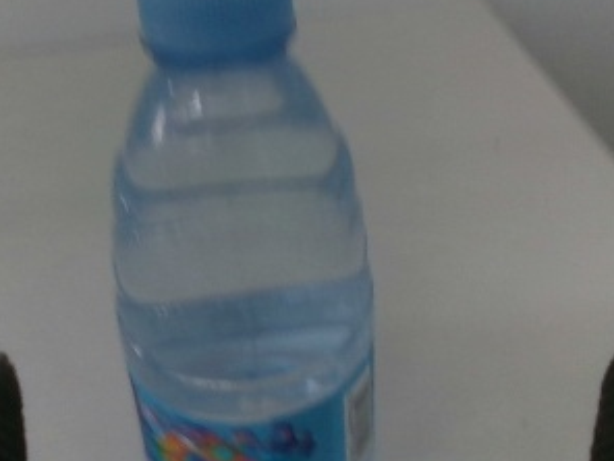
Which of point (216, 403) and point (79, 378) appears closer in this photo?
point (216, 403)

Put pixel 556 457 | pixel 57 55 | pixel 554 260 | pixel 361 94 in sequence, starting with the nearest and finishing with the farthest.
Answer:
pixel 556 457
pixel 554 260
pixel 361 94
pixel 57 55

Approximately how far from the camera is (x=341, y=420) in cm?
23.5

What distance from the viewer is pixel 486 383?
1.031 feet

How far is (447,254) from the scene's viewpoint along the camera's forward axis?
1.207 ft

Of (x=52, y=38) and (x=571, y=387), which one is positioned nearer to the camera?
(x=571, y=387)

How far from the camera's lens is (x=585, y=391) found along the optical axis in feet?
1.02

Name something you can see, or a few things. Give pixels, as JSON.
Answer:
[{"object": "water bottle", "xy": [241, 250]}]

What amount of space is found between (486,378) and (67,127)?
0.809ft

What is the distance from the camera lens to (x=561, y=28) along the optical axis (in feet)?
1.93

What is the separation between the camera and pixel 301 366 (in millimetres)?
219

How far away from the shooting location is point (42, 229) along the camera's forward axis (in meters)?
0.39

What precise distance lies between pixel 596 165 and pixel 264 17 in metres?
0.28

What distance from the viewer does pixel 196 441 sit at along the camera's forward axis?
22.8 cm

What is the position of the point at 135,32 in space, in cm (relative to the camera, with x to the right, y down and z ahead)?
(-10.0, -11.6, 54.1)

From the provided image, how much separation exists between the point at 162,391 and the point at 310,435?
0.04 meters

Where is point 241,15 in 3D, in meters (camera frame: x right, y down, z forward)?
(-0.012, -0.038, 0.166)

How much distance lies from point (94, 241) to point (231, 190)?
0.20 metres
